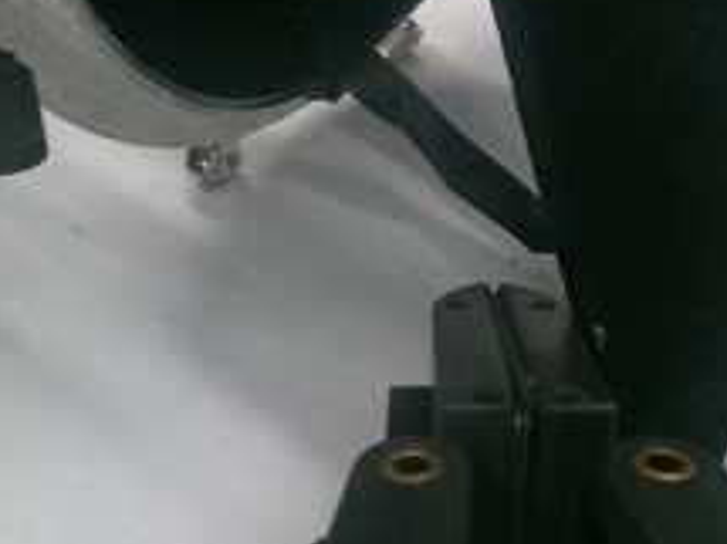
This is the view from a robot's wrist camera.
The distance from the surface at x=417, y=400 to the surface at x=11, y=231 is 12.2 centimeters.
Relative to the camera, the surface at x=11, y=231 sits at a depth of 17.1 centimeters.
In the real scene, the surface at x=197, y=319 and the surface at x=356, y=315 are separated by 3.2 centimeters, point to point.
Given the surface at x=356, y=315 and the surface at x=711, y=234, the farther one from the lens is the surface at x=356, y=315.
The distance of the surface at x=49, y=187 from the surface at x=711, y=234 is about 14.5 centimeters.
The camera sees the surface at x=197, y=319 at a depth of 14.7 centimeters.
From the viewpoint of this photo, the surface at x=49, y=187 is 17.8 centimeters away.
